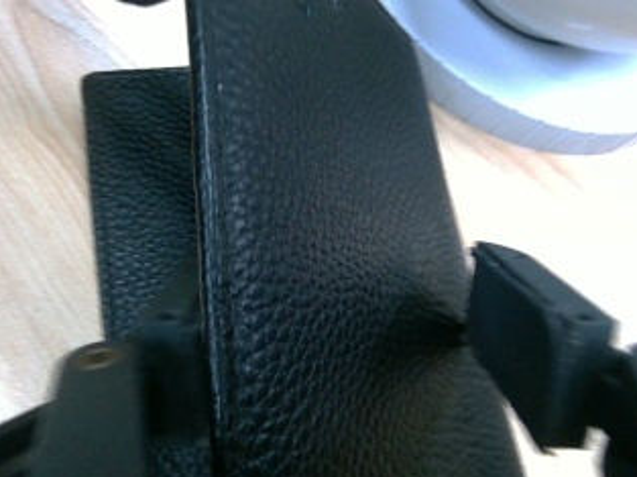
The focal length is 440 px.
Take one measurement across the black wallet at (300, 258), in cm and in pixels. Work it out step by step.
True size: about 8.0 cm
Endpoints: (102, 309), (453, 219)
Size in the image = sqrt((453 - 102)^2 + (309 - 219)^2) = 362 px
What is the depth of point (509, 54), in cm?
15.2
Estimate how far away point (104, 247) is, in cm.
9.7
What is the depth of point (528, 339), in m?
0.071
